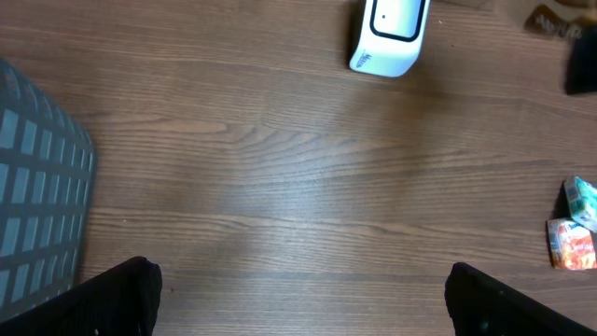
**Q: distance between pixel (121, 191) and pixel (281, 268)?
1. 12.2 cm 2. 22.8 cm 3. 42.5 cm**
2

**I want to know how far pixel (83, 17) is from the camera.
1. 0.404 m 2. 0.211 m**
1

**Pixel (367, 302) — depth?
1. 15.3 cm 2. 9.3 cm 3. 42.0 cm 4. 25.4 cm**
3

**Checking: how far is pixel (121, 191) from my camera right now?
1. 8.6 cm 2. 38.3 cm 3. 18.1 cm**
2

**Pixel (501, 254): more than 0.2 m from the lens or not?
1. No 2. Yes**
2

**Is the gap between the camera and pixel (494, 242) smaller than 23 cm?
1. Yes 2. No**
2

